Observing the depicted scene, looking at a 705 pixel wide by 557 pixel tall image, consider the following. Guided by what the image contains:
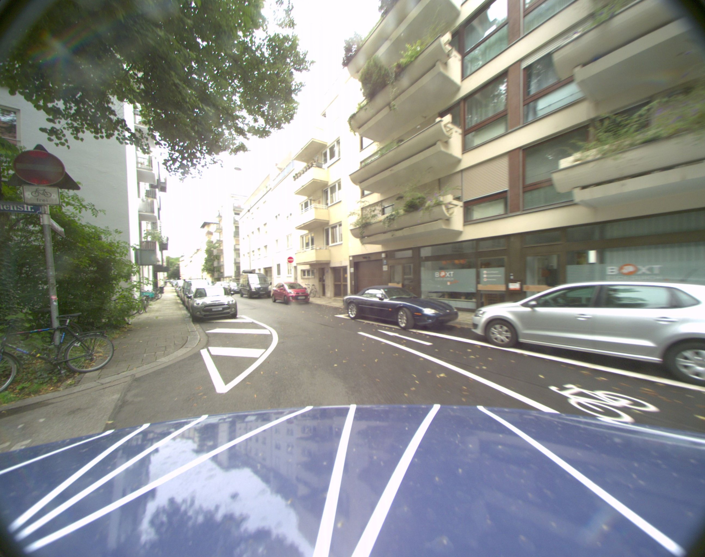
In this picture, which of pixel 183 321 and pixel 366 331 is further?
pixel 183 321

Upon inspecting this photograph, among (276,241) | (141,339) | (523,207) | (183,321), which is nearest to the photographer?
(141,339)

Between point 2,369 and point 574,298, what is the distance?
33.0ft

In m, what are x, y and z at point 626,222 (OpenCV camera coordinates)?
(6.68, -1.43, 6.06)

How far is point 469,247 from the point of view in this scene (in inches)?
431

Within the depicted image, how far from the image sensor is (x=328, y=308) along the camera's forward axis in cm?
1423

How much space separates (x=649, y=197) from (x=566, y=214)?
188 centimetres

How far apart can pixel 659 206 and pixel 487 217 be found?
4.07 meters

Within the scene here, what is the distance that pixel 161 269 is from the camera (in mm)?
29955

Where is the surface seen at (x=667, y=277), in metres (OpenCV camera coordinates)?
(7.23, -0.08, 5.72)

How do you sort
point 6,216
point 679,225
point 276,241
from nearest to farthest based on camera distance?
point 6,216, point 679,225, point 276,241

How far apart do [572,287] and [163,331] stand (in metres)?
12.8

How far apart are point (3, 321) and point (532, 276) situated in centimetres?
1266

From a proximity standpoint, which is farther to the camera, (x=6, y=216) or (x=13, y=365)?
(x=6, y=216)

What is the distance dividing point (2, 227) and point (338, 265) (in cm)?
1374

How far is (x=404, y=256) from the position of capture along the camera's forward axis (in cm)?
1381

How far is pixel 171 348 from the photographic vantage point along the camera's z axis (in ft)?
20.6

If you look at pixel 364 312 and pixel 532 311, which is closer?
pixel 532 311

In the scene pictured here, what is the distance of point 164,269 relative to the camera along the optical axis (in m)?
30.1

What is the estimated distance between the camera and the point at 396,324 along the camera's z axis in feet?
25.0

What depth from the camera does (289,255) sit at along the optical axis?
82.4ft

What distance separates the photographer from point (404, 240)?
1075 cm

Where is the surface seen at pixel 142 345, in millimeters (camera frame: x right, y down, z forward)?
(-5486, 1668, 6419)
